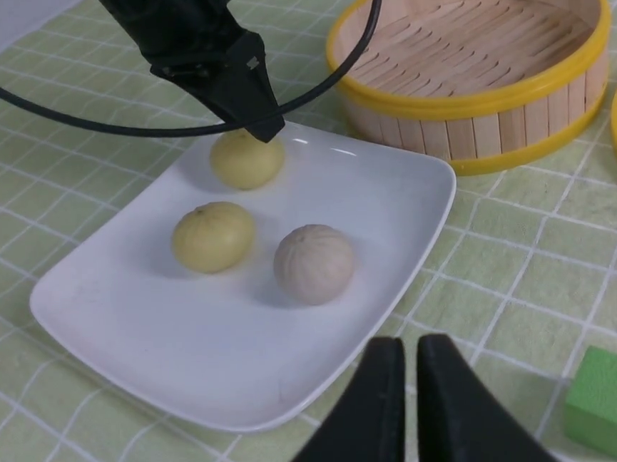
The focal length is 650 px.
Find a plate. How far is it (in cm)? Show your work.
Position in the image: (196, 348)
Endpoints: (122, 388), (390, 148)
Size in the image = √((390 − 122)² + (388 − 148)²) = 360 px
Real size ≈ 24.2 cm
Depth = focal length × real size ÷ size in the image = 650 × 24.2 ÷ 360 = 43.7 cm
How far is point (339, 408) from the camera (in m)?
0.089
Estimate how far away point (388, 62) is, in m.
0.553
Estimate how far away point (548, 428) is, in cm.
32.9
